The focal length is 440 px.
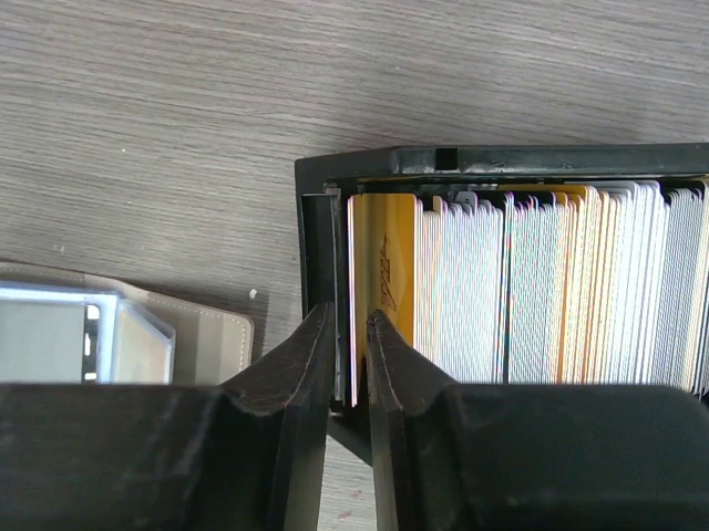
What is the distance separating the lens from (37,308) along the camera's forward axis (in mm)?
210

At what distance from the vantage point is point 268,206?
21.8 centimetres

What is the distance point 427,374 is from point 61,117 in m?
0.224

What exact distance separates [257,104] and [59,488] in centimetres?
20.4

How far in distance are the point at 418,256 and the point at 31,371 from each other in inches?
7.91

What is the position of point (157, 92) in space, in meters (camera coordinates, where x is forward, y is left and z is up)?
(0.209, 0.096, 0.084)

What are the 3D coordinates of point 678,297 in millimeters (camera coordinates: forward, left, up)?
(170, -127, -13)

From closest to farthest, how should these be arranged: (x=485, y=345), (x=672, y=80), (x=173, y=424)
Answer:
(x=173, y=424)
(x=485, y=345)
(x=672, y=80)

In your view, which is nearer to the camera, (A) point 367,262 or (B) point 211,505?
(B) point 211,505

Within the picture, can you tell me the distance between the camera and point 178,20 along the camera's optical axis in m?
0.203

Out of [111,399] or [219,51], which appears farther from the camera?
[219,51]

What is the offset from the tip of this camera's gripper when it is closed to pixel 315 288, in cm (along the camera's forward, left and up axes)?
(3.5, 1.5, 0.8)

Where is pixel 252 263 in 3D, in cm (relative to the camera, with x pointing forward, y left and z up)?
(22.3, 5.4, 0.1)

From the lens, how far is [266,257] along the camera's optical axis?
8.75 inches

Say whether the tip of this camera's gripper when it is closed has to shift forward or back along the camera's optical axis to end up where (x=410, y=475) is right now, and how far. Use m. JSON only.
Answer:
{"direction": "back", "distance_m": 0.090}

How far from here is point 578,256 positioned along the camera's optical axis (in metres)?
0.165

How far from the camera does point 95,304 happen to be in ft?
0.710

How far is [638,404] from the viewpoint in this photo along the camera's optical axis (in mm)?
34

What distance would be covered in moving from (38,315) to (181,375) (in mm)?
74

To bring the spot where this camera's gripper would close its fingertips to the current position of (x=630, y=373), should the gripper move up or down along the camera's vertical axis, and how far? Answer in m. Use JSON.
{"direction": "down", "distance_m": 0.026}

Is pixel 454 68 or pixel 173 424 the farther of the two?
pixel 454 68

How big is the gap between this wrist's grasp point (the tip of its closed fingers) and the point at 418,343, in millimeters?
39

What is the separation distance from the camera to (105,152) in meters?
0.215

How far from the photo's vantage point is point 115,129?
213 mm

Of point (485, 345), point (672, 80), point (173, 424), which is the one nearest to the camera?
point (173, 424)

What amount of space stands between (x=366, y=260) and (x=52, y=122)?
0.569ft

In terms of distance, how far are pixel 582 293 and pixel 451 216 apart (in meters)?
0.059
